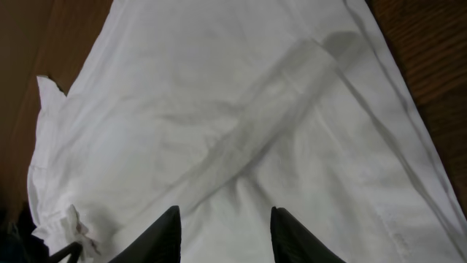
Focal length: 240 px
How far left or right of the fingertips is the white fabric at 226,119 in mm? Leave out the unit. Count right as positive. -5
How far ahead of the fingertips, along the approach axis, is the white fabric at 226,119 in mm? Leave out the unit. 110
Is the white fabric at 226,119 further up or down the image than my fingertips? up
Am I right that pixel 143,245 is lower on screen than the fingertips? yes
